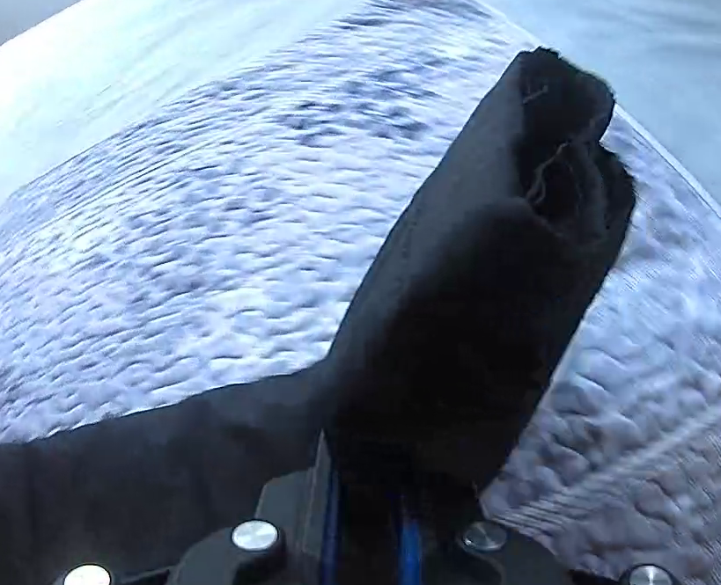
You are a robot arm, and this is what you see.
**Question:** Can you tell how far the surface at (329, 246) is from the camera?
**Answer:** 40.6 cm

**Question:** In terms of distance to the camera, which is greater: the surface at (305, 167) or the surface at (588, 564)?
**Answer:** The surface at (305, 167)

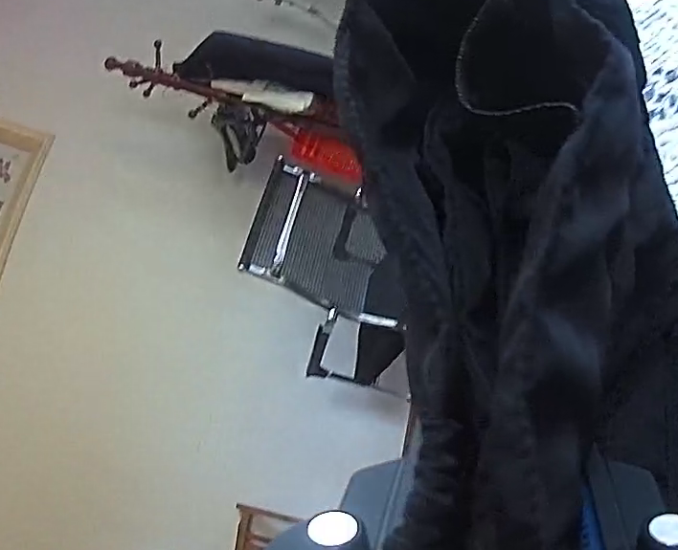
**Question:** Can you tell how far the surface at (154, 497) is from the camera?
**Answer:** 237.5 cm

**Question:** In terms of distance to the camera, which is greater: the surface at (436, 469) or the surface at (112, 163)?
**Answer:** The surface at (112, 163)

